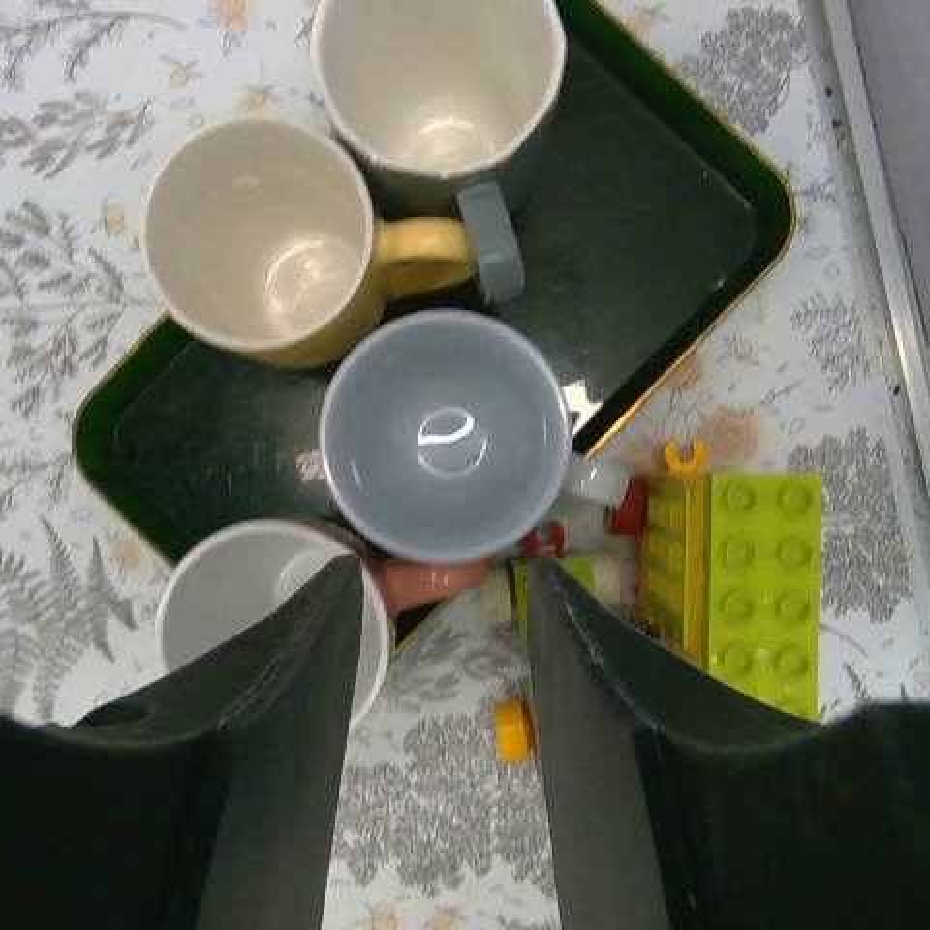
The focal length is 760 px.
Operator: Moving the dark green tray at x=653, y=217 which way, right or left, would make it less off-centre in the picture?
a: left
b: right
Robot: a
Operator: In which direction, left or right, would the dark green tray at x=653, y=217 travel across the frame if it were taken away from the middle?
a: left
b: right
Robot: b
